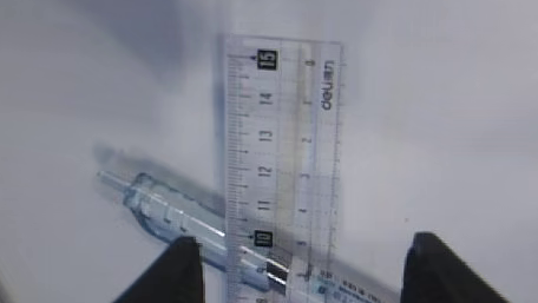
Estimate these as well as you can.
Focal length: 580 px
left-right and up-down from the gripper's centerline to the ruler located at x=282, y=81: 0.3 cm to the left; 2.5 cm up
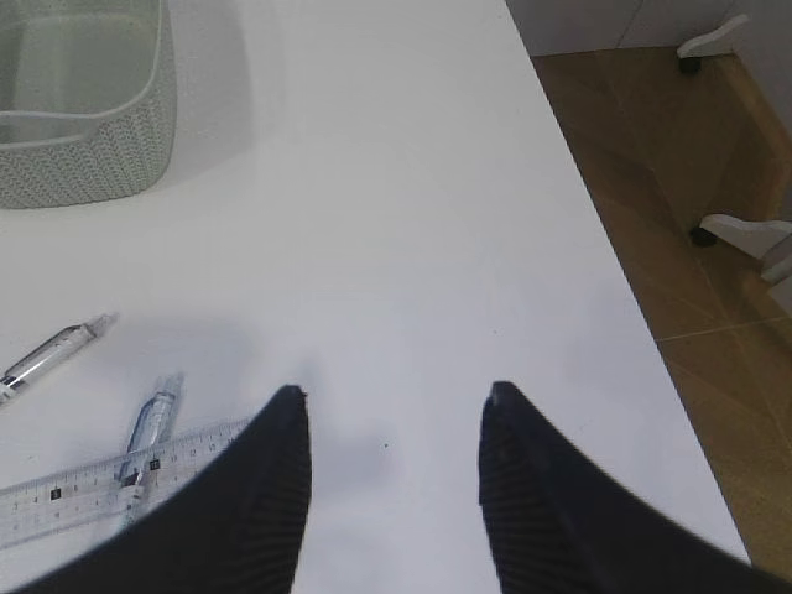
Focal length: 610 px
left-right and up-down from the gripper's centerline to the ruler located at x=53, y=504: 17.0 cm to the left; 16.2 cm down
